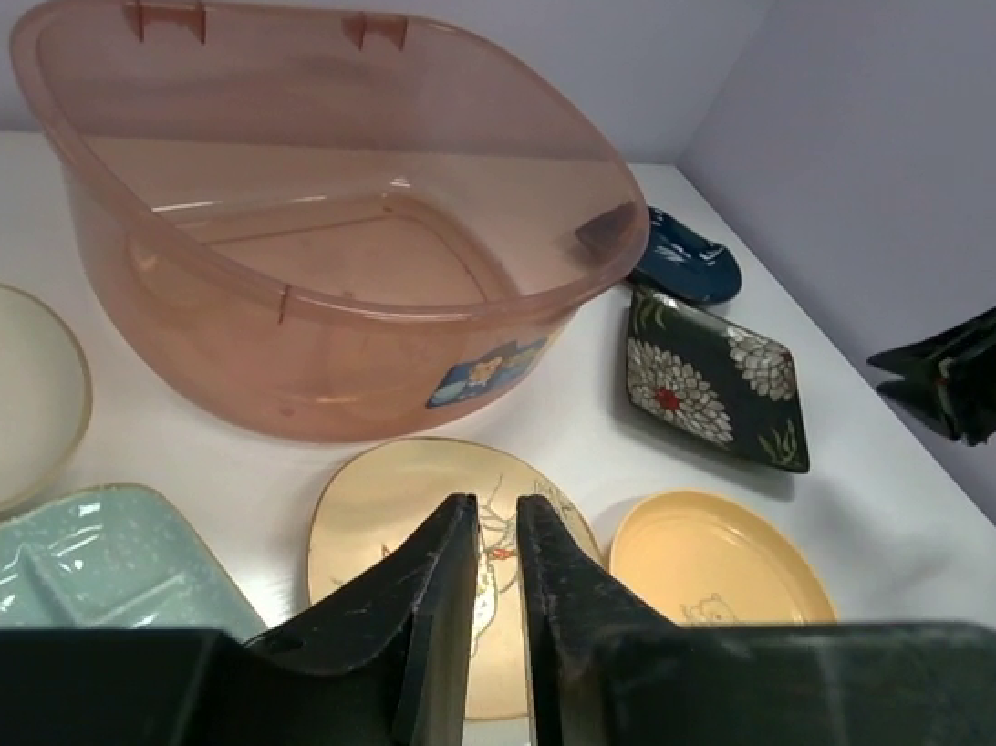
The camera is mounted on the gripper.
Query: Can you tell me which way the gripper should slide sideways to avoid the mint-green plate at pixel <108, 555>?
Result: Right
Query: To reach the floral round plate at pixel <389, 489>, does the mint-green plate at pixel <108, 555> need to go left or right, judging by the image?
Result: Right
Query: Moving 5 centimeters along the pointing direction, do the gripper's fingertips overshoot the mint-green plate at pixel <108, 555>?
Result: No
